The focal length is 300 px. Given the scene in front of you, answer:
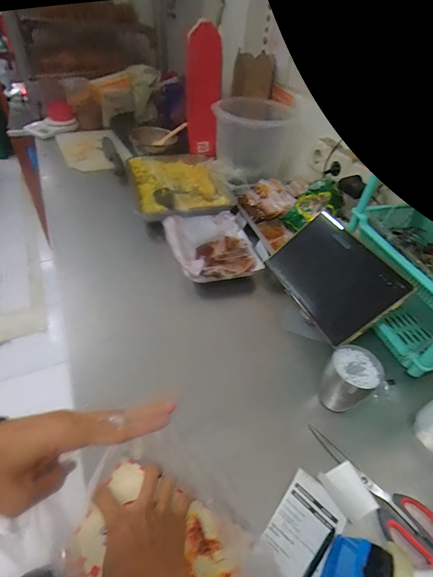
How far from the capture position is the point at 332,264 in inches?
24.47

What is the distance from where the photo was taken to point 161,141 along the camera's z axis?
1.17 m

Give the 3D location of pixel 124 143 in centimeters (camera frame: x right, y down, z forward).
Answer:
(-40.3, -63.2, 132.2)

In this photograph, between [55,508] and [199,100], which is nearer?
[55,508]

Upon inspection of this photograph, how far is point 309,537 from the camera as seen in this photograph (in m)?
0.38

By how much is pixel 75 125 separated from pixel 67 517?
1.60 metres

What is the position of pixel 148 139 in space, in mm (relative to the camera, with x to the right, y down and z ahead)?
(-261, -574, 1168)

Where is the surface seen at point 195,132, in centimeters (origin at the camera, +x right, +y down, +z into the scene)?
(-7.6, -56.3, 109.3)

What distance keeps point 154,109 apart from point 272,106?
1.980ft

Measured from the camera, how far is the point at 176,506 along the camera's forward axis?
0.32 metres

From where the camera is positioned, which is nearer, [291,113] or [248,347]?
[248,347]

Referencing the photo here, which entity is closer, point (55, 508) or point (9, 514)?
point (9, 514)

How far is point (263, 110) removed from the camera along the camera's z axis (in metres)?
1.11

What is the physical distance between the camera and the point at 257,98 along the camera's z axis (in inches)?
42.96

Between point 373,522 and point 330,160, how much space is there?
0.80 metres

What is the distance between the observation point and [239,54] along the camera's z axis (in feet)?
3.36

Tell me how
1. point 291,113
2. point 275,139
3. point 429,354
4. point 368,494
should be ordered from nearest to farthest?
1. point 368,494
2. point 429,354
3. point 275,139
4. point 291,113

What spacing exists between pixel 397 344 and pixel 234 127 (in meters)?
0.76

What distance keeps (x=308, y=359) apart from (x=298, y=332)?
0.191 ft

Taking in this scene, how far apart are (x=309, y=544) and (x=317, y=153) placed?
2.985 ft

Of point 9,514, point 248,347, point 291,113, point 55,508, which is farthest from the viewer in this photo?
point 291,113

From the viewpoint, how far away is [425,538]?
1.273ft

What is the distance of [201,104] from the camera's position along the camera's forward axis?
103.8cm
